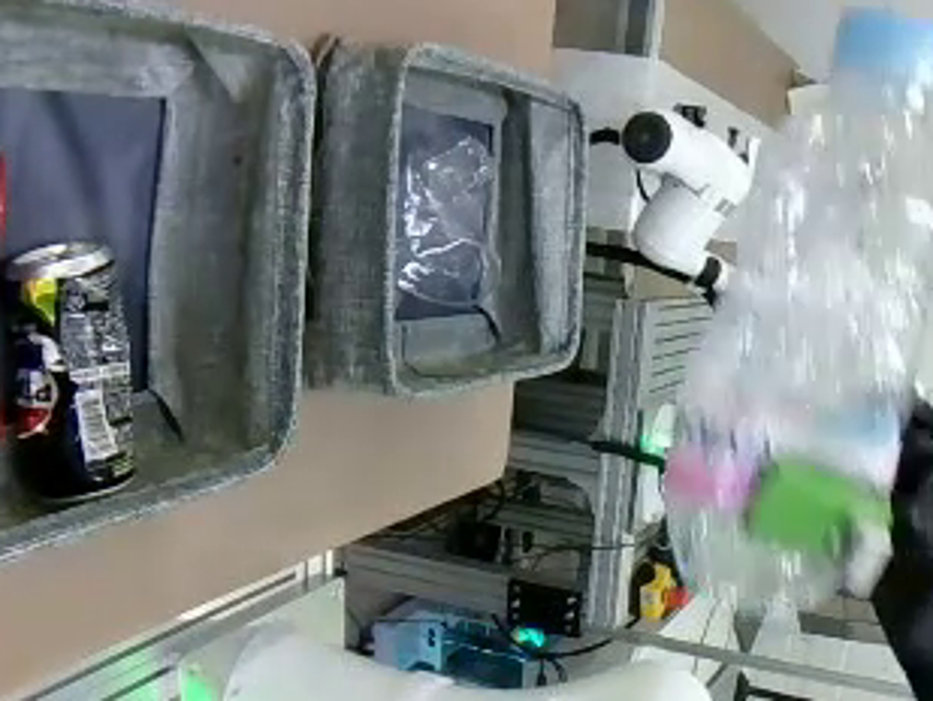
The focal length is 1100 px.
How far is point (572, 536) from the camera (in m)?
2.04
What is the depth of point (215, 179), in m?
0.54
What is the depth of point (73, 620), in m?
0.52
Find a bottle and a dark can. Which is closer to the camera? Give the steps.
Bottle: pixel (792, 409), depth ≈ 28.5 cm
Dark can: pixel (61, 291), depth ≈ 42.5 cm
Compare the depths: 28.5 < 42.5
Closer to the camera: bottle
